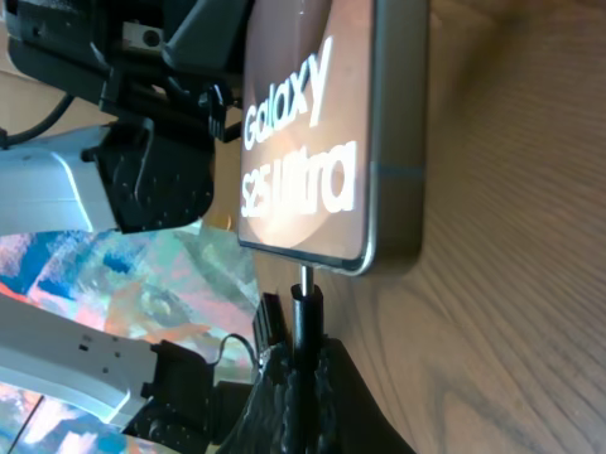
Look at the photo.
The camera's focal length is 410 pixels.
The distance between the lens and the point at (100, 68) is 21.2 cm.
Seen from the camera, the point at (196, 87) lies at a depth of 20.4 cm.
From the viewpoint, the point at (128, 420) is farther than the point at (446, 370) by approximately 10.4 cm.
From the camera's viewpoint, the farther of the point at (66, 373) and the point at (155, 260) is the point at (155, 260).
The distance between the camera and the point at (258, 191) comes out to 10.2 cm.
